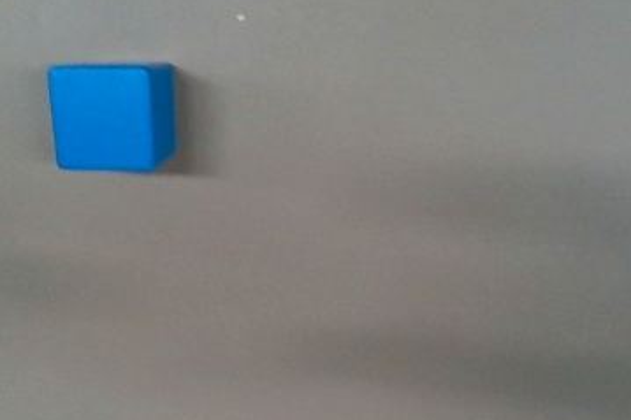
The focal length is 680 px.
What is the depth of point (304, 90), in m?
0.35
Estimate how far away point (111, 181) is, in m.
0.38
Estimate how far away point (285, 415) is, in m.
0.43
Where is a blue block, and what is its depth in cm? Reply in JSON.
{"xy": [113, 108], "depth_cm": 31.5}
